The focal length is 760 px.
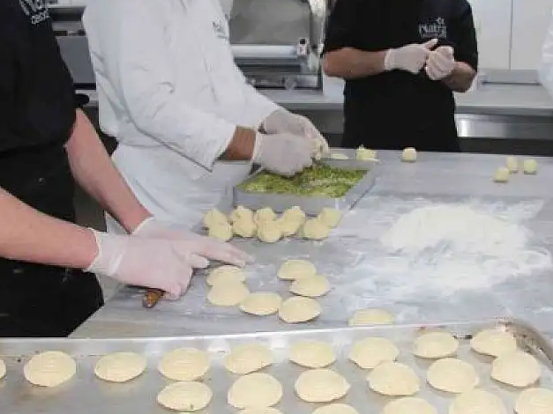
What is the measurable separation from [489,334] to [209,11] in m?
1.55

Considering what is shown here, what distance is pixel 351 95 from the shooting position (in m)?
3.01

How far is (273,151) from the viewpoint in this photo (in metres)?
2.02

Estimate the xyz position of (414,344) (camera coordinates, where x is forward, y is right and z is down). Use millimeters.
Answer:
(1130, 207, 206)

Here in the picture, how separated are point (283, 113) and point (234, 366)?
1.42 m

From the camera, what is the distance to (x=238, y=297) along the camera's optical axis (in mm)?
1381

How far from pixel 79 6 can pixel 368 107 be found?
1.63 metres

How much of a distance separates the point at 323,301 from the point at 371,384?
0.34 meters

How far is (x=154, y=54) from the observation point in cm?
196

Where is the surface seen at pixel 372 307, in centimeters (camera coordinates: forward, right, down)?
(134, 17, 18)

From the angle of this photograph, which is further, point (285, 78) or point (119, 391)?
point (285, 78)

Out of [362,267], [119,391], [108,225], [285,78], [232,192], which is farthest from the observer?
[285,78]

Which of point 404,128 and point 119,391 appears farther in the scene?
point 404,128

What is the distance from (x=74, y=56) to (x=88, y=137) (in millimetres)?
2075

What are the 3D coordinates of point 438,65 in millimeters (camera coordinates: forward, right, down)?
(2691, 583, -510)

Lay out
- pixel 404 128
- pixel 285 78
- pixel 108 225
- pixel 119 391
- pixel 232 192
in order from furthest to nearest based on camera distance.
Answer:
pixel 285 78, pixel 404 128, pixel 108 225, pixel 232 192, pixel 119 391

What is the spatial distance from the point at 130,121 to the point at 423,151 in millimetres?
1228

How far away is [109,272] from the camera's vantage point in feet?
4.56

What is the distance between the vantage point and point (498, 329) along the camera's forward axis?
3.67 feet

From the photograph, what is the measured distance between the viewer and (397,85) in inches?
115

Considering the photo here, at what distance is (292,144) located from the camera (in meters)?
2.01

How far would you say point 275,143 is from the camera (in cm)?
202
